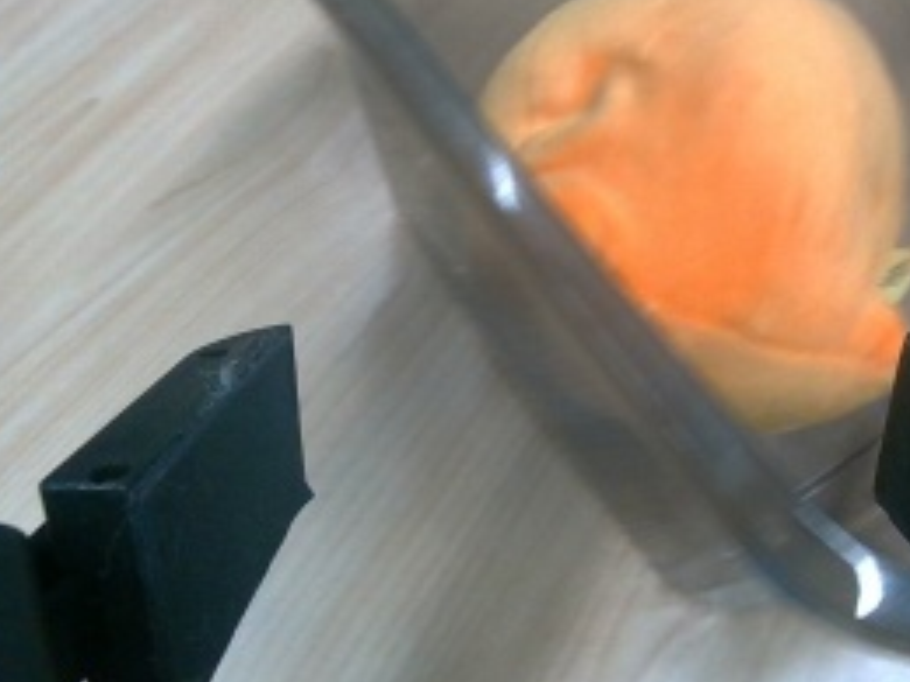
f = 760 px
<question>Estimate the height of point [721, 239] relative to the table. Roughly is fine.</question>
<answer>Its height is 0.10 m.</answer>
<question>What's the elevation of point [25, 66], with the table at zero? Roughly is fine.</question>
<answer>It's 0.00 m up.</answer>
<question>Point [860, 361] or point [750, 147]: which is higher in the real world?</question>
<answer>It's point [750, 147].</answer>
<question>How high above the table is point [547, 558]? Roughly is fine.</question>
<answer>It's 0.00 m up.</answer>
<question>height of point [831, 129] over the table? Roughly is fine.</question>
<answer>Its height is 0.11 m.</answer>
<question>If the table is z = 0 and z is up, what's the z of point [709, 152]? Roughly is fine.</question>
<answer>Its height is 0.10 m.</answer>
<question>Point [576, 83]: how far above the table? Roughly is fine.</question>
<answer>Its height is 0.10 m.</answer>
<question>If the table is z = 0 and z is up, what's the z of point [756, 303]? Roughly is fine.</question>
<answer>Its height is 0.09 m.</answer>
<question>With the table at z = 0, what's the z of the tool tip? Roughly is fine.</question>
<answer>I'd estimate 0.13 m.</answer>
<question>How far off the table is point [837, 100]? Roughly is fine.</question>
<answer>It's 0.11 m up.</answer>
